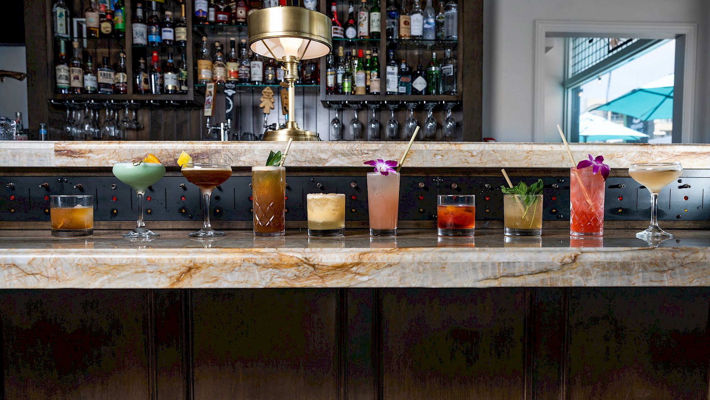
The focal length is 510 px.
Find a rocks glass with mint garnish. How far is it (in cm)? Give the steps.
Position in the image: (522, 209)
Endpoints: (521, 235), (524, 182)
Span in pixels = √((524 - 521)² + (235 - 182)²) = 53 px
Real span ≈ 10.9 cm
Depth = focal length × real span / span in pixels = 510 × 10.9 / 53 = 104.9 cm
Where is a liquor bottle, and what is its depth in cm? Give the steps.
Position in the image: (62, 70)
Endpoints: (61, 40), (62, 94)
Span in pixels = √((62 - 61)² + (94 - 40)²) = 54 px
Real span ≈ 27.3 cm
Depth = focal length × real span / span in pixels = 510 × 27.3 / 54 = 257.8 cm
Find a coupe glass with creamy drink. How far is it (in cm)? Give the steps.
Position in the image: (654, 186)
Endpoints: (652, 238), (656, 162)
Span in pixels = √((656 - 652)² + (238 - 162)²) = 76 px
Real span ≈ 15.1 cm
Depth = focal length × real span / span in pixels = 510 × 15.1 / 76 = 101.3 cm
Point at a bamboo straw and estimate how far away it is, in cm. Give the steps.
Position in the image: (407, 149)
Endpoints: (397, 172), (418, 125)
Span in pixels = √((418 - 397)² + (172 - 125)²) = 51 px
Real span ≈ 10.5 cm
Depth = focal length × real span / span in pixels = 510 × 10.5 / 51 = 105.0 cm
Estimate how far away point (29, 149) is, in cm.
122.3
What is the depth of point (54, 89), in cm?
258.2
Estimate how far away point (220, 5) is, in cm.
265.6
